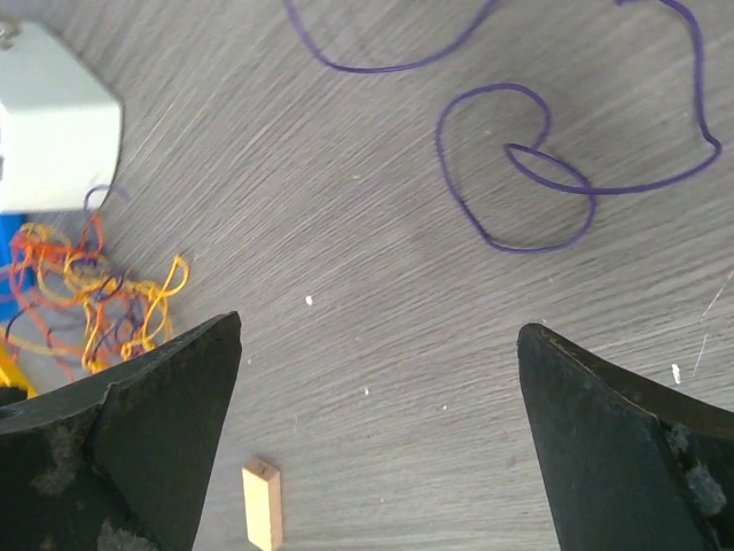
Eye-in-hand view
Prompt: I want to know how far pixel (x=463, y=530) is from the camera. In centimeters, please. Roughly is fine.
Response: 28 cm or so.

Prompt: If you measured from the camera, would pixel (x=478, y=381) or pixel (x=260, y=441) be closer?
Response: Pixel (x=478, y=381) is nearer.

Prompt: Between pixel (x=26, y=38) and pixel (x=449, y=328), which is further from where the shot was taken?
Response: Pixel (x=26, y=38) is the more distant one.

